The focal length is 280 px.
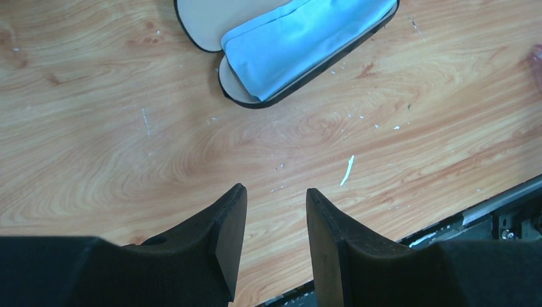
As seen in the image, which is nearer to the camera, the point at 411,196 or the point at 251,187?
the point at 251,187

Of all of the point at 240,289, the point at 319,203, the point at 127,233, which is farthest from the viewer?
the point at 240,289

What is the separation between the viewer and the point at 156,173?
0.758ft

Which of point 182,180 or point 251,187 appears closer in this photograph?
point 182,180

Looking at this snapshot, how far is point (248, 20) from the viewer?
8.86 inches

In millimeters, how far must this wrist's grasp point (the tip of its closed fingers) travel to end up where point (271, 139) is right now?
112

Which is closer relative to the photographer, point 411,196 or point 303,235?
point 303,235

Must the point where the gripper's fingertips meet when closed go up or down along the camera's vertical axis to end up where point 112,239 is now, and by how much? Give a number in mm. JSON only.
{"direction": "down", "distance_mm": 52}

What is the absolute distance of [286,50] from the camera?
0.731ft

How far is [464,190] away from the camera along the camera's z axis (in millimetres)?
348

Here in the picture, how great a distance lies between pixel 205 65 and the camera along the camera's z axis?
22.5cm

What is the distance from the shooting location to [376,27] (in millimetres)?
216

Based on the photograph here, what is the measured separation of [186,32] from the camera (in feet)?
0.656

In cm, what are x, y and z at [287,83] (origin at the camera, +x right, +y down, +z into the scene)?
(0.9, -5.5, 20.8)

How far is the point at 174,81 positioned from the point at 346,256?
0.202 m

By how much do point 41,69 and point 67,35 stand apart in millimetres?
30

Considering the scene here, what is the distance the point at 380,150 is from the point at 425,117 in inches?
2.59

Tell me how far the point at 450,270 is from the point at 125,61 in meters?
0.236

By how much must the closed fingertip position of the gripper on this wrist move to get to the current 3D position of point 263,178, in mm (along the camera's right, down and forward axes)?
(-11, 3, 112)

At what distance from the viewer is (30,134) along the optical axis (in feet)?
0.651

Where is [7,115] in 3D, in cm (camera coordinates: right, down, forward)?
(-18.9, -2.9, 19.2)

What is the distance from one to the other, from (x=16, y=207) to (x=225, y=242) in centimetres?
20.9

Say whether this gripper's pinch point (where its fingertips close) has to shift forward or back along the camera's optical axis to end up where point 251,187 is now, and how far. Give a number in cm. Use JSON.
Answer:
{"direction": "forward", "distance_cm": 11.0}

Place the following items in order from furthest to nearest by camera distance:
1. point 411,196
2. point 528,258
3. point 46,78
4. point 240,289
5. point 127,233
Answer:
point 411,196 → point 240,289 → point 127,233 → point 46,78 → point 528,258

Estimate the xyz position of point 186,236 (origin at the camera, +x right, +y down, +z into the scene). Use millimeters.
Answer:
(-26, 23, 79)

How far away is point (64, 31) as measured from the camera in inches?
7.54

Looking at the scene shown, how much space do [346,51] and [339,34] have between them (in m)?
0.016
